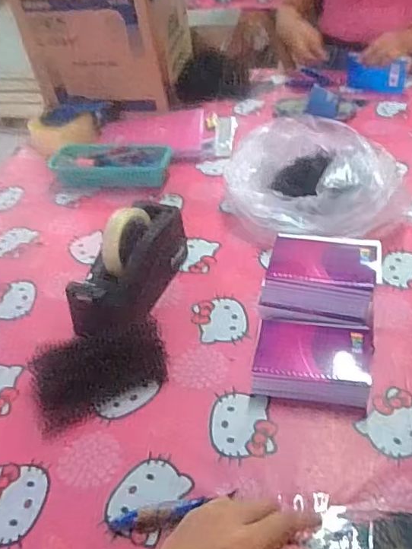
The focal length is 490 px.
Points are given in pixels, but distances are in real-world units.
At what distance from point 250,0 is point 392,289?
189.2 cm

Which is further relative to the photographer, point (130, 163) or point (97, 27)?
point (97, 27)

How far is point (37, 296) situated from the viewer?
0.764 metres

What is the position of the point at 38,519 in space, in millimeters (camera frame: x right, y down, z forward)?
(-168, 247, 516)

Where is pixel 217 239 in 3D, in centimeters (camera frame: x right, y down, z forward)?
(2.2, -5.9, 80.0)

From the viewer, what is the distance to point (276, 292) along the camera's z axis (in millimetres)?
612

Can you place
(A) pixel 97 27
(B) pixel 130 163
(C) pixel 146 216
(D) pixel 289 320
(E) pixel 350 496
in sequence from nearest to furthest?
(E) pixel 350 496 → (D) pixel 289 320 → (C) pixel 146 216 → (B) pixel 130 163 → (A) pixel 97 27

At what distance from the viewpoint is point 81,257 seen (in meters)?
0.811

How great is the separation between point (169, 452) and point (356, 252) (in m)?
0.323

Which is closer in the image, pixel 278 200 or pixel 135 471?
pixel 135 471

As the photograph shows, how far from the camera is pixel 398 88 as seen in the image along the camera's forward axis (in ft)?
3.635

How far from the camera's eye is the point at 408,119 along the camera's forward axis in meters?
1.020

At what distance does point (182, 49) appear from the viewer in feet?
3.989

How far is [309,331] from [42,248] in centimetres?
49.0

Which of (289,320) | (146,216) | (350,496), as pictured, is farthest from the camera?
(146,216)

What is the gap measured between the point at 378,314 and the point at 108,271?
0.363 meters

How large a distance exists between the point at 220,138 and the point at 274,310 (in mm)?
530

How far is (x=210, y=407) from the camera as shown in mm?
579

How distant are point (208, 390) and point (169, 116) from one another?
694 millimetres

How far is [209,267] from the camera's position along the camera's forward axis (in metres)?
0.755

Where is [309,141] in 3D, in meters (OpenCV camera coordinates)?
(0.182, -0.233, 0.838)

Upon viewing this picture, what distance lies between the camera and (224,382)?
23.62 inches

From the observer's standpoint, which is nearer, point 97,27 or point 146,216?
point 146,216
